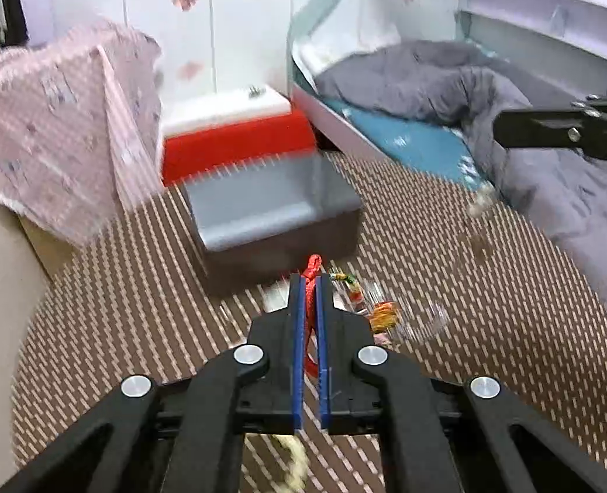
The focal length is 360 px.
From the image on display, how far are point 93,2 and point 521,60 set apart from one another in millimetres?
2161

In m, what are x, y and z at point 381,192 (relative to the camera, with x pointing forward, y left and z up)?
(0.429, -0.095, 0.065)

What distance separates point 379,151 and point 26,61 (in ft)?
3.795

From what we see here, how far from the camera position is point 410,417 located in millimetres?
64

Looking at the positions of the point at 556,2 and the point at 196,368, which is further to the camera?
the point at 556,2

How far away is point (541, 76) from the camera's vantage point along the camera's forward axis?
1.430 m

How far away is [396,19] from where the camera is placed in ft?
5.464

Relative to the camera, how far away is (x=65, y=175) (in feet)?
2.778

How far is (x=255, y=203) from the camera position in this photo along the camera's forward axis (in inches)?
11.99

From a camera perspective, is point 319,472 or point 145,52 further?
point 145,52

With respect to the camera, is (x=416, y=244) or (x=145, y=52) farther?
(x=145, y=52)

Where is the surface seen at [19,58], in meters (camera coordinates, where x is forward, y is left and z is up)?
(0.758, 0.911, 0.548)

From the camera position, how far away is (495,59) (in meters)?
1.336

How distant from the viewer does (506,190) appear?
2.672 feet

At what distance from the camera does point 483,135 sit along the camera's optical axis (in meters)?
0.956

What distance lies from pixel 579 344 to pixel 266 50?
1.719 m

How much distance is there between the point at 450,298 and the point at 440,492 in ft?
0.928

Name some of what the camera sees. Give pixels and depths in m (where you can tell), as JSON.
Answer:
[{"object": "open grey box", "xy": [271, 214], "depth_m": 0.291}, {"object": "bed", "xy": [586, 209], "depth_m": 0.668}, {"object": "brown dotted round table", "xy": [513, 302], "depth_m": 0.296}, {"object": "pink cloth-covered chair", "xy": [69, 138], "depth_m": 0.797}, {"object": "cream bead bracelet", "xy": [278, 491]}]
